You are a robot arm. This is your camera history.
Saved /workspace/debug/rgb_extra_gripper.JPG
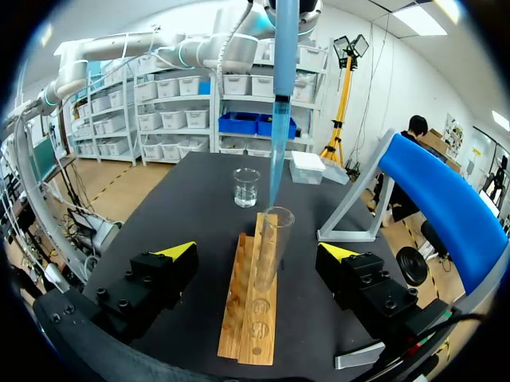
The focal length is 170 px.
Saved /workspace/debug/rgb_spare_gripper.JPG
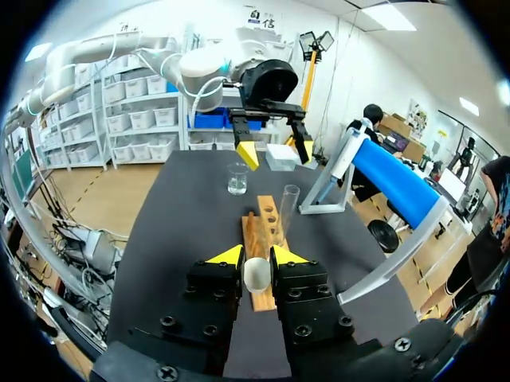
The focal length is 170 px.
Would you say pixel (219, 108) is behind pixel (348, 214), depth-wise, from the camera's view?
yep

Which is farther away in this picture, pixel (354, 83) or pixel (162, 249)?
Pixel (354, 83) is farther.

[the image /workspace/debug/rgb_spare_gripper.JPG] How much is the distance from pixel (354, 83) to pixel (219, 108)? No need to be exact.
Approximately 2249 millimeters.

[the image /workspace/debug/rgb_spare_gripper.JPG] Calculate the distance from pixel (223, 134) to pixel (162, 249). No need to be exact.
It's about 1967 millimeters.

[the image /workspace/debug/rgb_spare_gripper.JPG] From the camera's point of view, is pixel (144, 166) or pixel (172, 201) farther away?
Pixel (144, 166) is the farther one.

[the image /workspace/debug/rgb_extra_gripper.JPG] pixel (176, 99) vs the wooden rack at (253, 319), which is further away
Looks like pixel (176, 99).

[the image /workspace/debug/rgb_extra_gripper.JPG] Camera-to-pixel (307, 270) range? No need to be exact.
Maybe 284 millimeters.

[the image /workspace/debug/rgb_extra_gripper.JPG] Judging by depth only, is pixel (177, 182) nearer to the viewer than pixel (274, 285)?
nope

